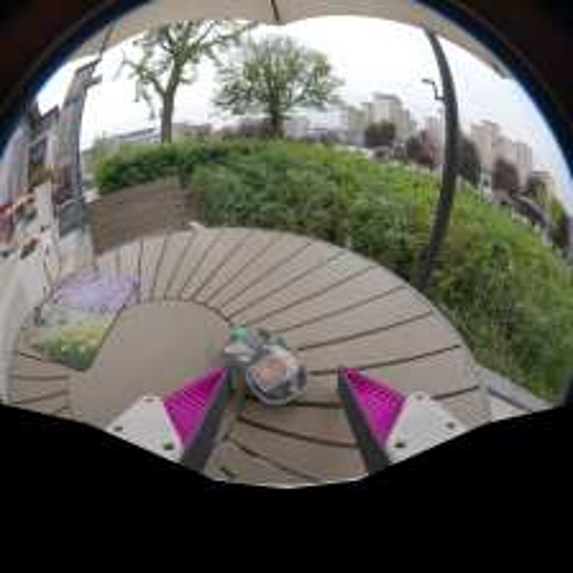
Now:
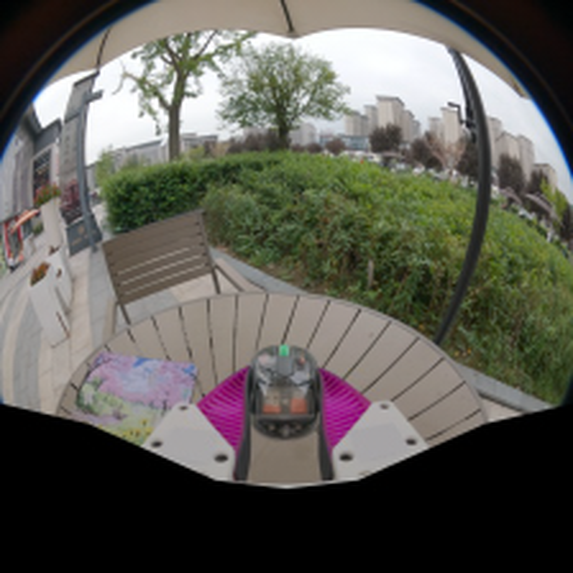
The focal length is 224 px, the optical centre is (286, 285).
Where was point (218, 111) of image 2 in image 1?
[212, 98]
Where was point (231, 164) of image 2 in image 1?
[220, 149]
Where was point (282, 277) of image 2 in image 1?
hidden
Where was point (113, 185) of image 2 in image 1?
[104, 165]
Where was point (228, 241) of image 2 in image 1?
[212, 220]
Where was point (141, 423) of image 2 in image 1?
[78, 324]
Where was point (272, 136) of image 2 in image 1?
[265, 127]
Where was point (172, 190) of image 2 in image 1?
[161, 172]
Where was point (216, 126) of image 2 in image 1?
[208, 113]
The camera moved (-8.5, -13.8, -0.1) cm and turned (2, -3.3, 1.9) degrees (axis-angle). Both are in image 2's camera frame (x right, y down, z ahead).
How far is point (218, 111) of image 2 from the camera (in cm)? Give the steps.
Same point in image 1: (212, 98)
Lens distortion: too large to triangulate
Estimated depth: about 427.7 cm
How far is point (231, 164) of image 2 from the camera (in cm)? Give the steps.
Same point in image 1: (220, 149)
Lens distortion: too large to triangulate
Estimated depth: about 334.6 cm
